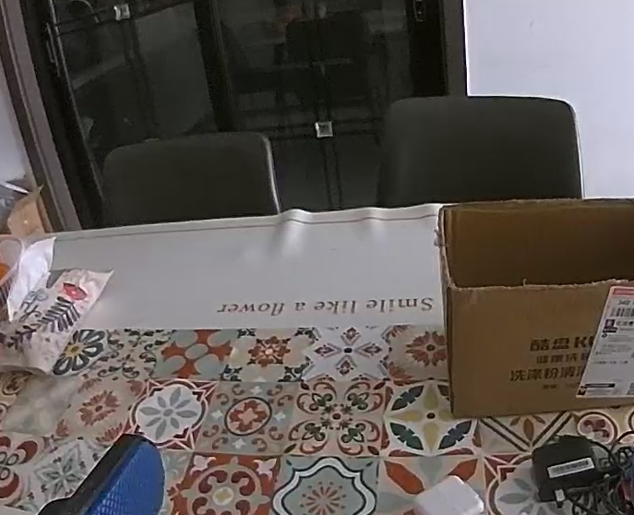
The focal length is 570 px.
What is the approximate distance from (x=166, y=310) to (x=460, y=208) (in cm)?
41.8

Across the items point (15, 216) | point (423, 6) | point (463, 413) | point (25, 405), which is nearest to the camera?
point (463, 413)

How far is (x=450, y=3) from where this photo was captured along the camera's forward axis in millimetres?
1445

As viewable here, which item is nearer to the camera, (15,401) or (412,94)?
(15,401)

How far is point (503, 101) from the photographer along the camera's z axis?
3.225 feet

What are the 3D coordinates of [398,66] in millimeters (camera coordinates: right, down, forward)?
(241, -596, 1689)

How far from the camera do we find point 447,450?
480 mm

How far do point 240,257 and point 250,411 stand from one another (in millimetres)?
318

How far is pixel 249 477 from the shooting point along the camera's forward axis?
19.31 inches

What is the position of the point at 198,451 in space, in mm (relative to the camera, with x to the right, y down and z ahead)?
(-120, 188, 527)

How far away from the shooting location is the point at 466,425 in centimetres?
50.1

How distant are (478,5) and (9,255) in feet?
4.339

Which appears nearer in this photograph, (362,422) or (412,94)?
(362,422)

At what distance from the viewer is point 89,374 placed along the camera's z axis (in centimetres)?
65.8

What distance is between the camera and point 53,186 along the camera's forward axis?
2.014m

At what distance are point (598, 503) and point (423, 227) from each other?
0.511 metres

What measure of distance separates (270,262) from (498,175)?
0.463 meters

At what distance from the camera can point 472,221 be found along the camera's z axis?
0.548m

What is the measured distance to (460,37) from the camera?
1495 mm

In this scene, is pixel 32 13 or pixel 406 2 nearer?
pixel 406 2

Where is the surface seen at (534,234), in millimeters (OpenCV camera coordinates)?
(219, -24, 543)

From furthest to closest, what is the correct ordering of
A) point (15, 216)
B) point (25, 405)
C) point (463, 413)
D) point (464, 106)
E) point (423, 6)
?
point (15, 216)
point (423, 6)
point (464, 106)
point (25, 405)
point (463, 413)

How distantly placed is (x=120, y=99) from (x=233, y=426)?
5.604ft
